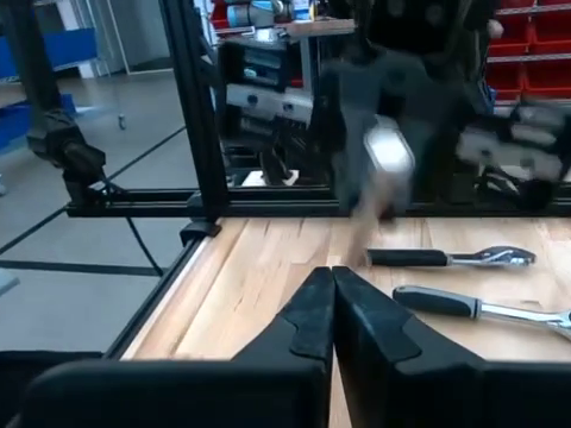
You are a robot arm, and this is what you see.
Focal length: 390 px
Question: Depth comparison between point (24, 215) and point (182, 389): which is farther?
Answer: Point (24, 215).

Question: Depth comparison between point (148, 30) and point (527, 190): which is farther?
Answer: Point (148, 30).

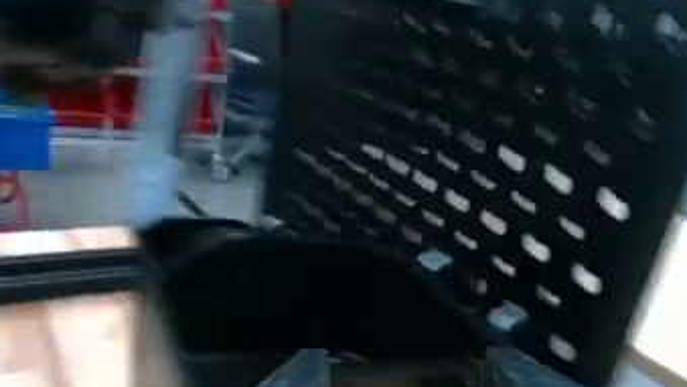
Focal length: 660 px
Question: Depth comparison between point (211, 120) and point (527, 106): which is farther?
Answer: Point (211, 120).

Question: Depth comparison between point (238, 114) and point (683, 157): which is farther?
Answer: Point (238, 114).

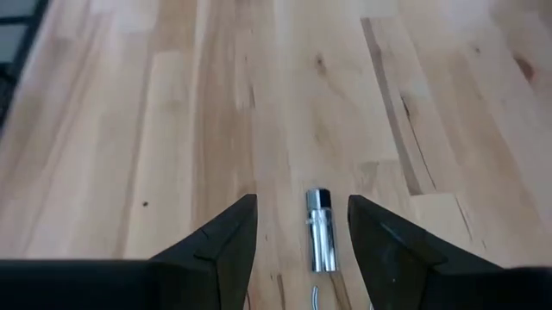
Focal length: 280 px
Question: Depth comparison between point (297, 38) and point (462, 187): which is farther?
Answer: Point (297, 38).

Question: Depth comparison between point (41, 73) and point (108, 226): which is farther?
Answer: Point (41, 73).

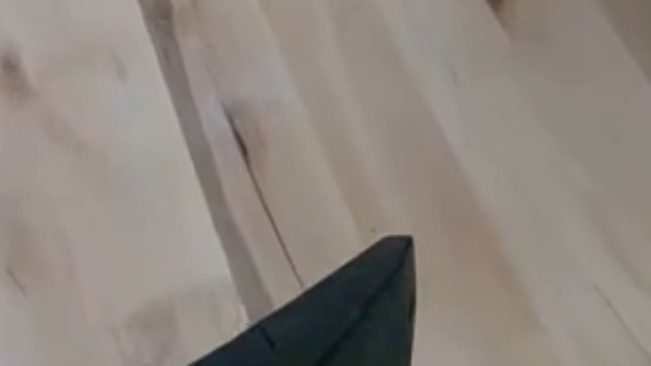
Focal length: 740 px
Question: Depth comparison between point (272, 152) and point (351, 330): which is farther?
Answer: Point (272, 152).

